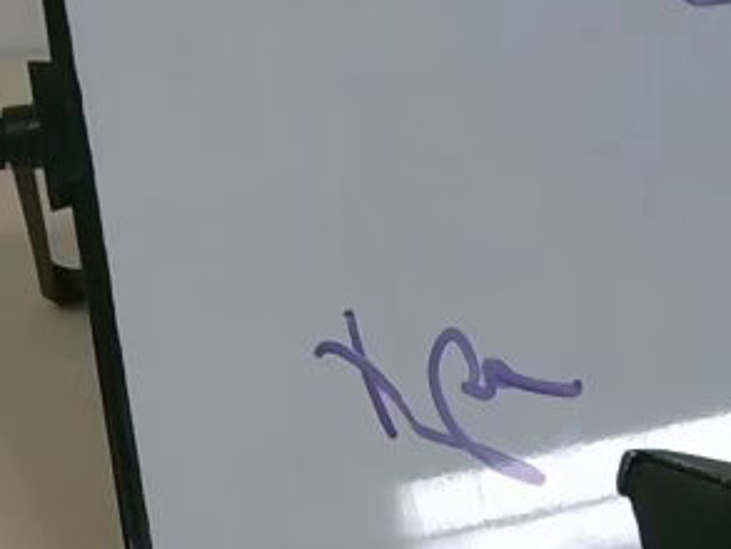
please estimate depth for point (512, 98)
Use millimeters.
About 254 millimeters.
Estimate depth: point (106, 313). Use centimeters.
Point (106, 313) sits about 21.0 centimeters away.
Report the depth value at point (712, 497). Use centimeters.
About 9.2 centimeters from the camera.
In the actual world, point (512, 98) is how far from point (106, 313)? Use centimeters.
It comes to 11.3 centimeters.
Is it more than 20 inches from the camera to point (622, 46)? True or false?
False.
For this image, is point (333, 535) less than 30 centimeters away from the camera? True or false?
True.
